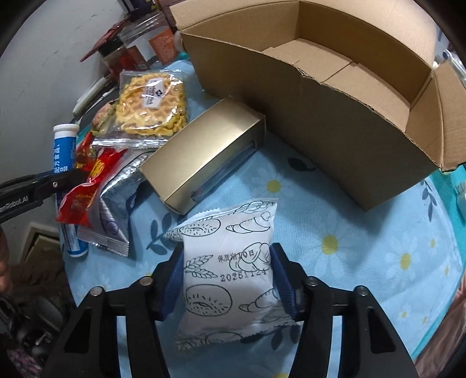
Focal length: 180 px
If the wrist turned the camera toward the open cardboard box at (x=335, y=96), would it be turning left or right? right
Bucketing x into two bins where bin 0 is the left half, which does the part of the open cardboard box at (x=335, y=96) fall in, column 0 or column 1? column 1
